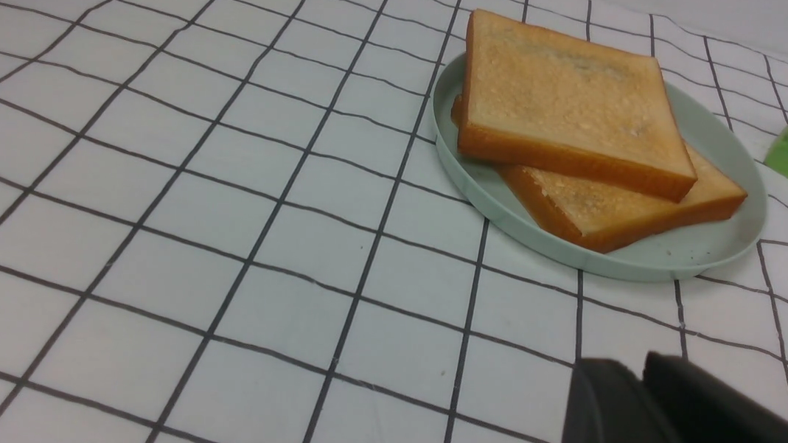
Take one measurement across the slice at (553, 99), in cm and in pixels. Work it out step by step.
Real span ~ 11.3 cm
Opposite edges: (464, 81), (677, 126)
Apparent span = sqrt((677 - 464)**2 + (126 - 81)**2) = 218 px
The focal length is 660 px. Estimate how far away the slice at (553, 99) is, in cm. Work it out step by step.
Depth = focal length * real span / apparent span = 660 * 11.3 / 218 = 34.2 cm
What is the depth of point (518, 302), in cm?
28.4
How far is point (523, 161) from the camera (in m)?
0.316
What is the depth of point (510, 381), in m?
0.255
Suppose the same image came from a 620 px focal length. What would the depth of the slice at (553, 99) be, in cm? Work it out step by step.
Depth = focal length * real span / apparent span = 620 * 11.3 / 218 = 32.1 cm
